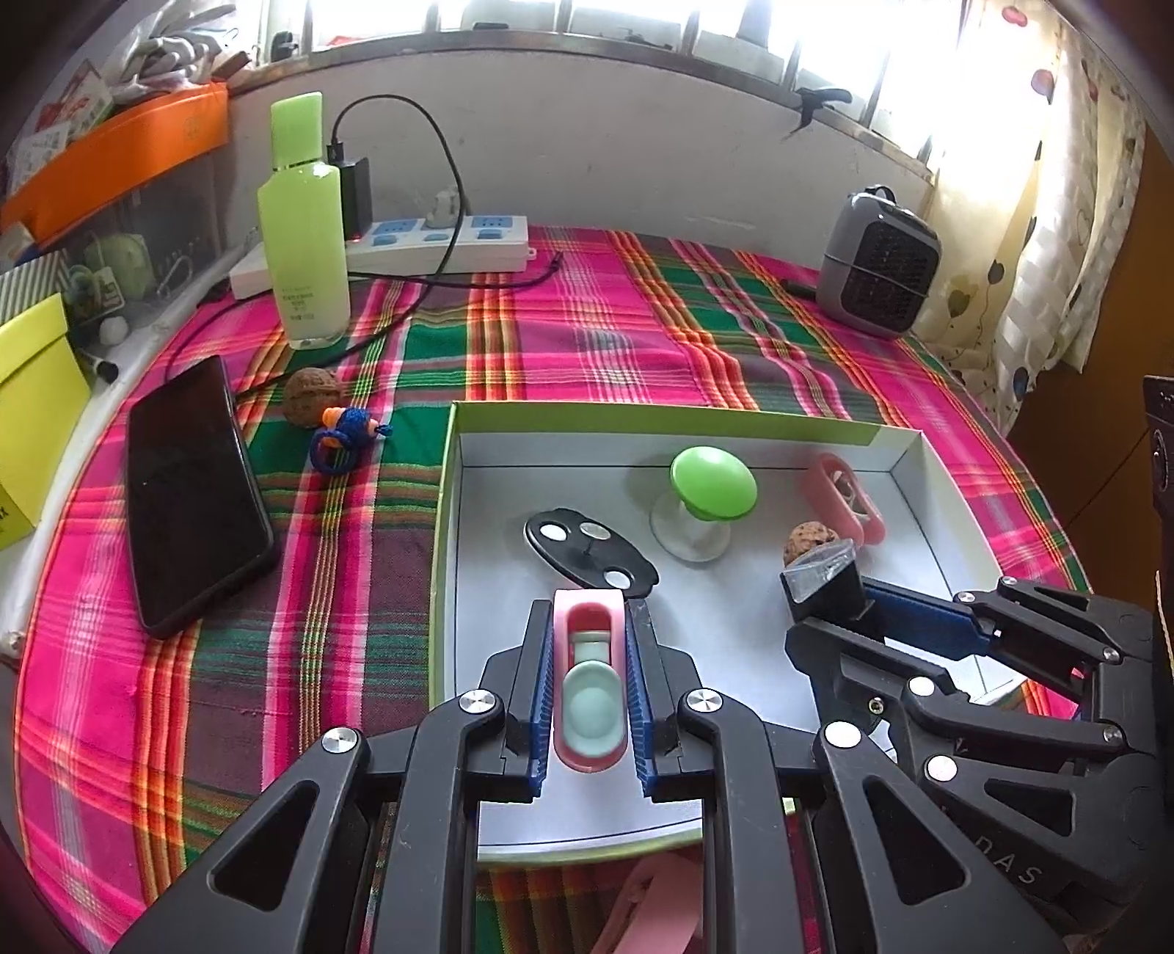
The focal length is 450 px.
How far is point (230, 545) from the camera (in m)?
0.135
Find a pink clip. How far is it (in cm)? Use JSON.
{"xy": [844, 496], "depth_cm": 18.7}
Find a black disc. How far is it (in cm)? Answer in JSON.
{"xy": [591, 547], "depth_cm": 14.5}
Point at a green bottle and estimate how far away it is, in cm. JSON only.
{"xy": [303, 228], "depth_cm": 17.2}
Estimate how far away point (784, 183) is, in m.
0.435
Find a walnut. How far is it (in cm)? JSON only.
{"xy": [806, 534], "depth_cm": 15.8}
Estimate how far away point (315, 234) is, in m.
0.179
